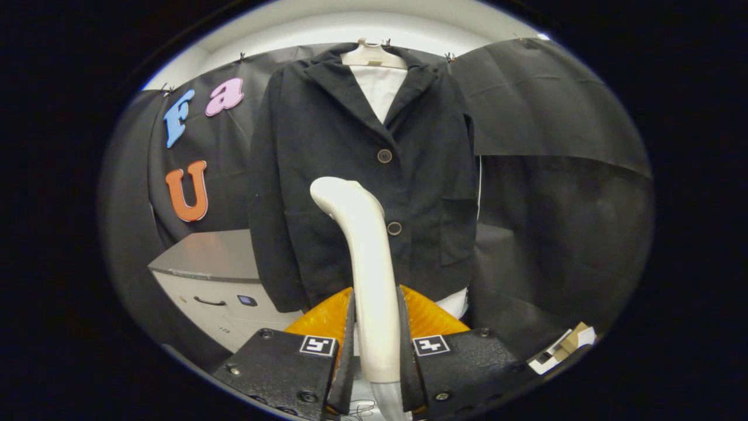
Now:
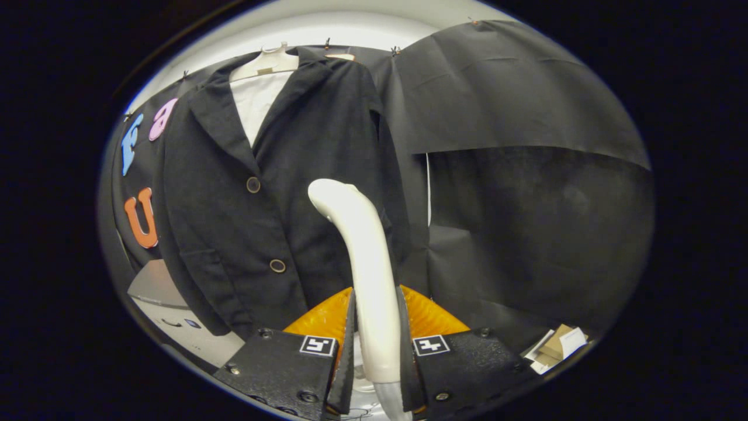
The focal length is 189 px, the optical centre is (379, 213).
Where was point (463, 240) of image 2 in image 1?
[506, 239]
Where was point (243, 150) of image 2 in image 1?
[378, 125]
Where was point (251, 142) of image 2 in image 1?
[382, 121]
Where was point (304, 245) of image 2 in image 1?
[419, 213]
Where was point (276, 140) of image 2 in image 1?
[403, 124]
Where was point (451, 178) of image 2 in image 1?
[502, 180]
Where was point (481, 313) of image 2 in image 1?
[511, 311]
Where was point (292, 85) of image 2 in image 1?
[412, 82]
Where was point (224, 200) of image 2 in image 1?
[355, 165]
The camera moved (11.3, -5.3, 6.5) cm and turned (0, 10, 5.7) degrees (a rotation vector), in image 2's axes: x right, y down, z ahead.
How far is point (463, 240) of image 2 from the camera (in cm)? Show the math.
In image 1: (506, 239)
Lens distortion: too large to triangulate
Estimated depth ≈ 76.8 cm
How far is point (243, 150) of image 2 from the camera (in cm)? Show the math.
In image 1: (378, 125)
Lens distortion: too large to triangulate
Estimated depth ≈ 17.7 cm
